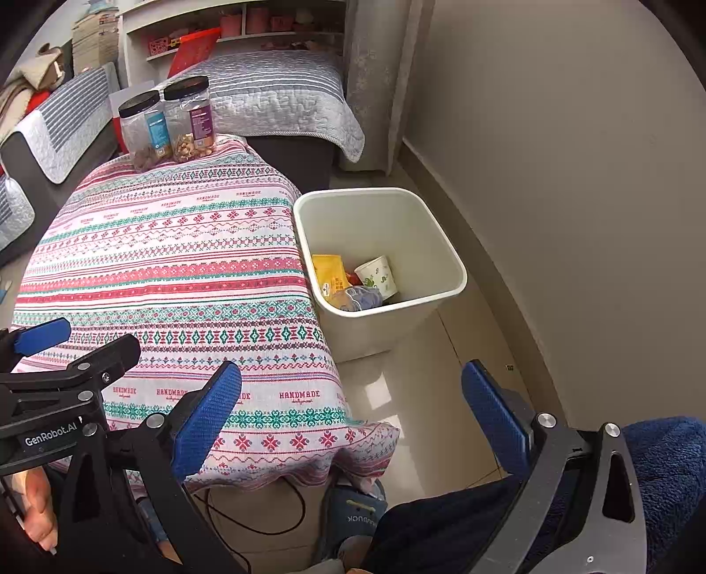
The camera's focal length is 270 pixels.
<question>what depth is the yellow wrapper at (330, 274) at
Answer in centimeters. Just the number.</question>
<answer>49.6</answer>
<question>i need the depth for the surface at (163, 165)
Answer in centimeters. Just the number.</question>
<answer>42.4</answer>
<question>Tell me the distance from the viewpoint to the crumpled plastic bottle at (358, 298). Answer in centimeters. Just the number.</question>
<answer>45.2</answer>
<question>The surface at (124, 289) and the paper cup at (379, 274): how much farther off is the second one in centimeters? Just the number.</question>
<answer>25.6</answer>
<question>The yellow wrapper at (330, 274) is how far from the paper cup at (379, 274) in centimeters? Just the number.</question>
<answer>10.3</answer>
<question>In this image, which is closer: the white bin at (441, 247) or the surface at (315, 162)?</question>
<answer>white bin at (441, 247)</answer>
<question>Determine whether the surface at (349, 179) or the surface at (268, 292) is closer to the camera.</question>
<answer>surface at (268, 292)</answer>
